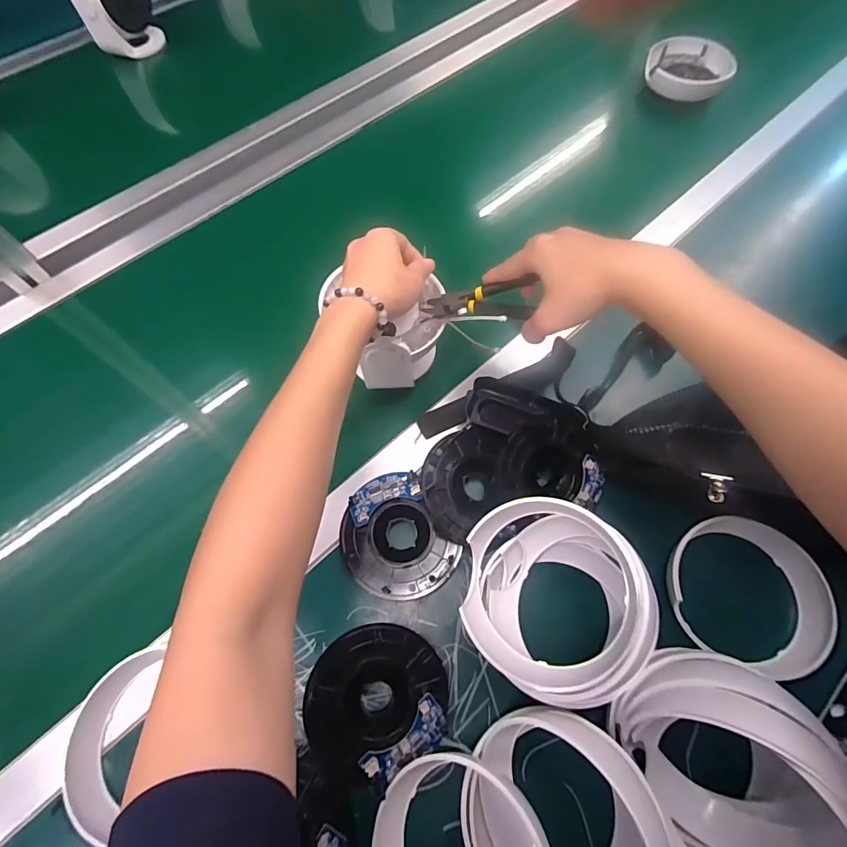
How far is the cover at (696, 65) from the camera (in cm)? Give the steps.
Opposite edges: (644, 68), (737, 68)
Actual size ≈ 13.5 cm
Size in the image = 737 − 644 = 93 px
Focal length ≈ 430 px
Depth = focal length × actual size / size in the image = 430 × 13.5 / 93 = 62.4 cm
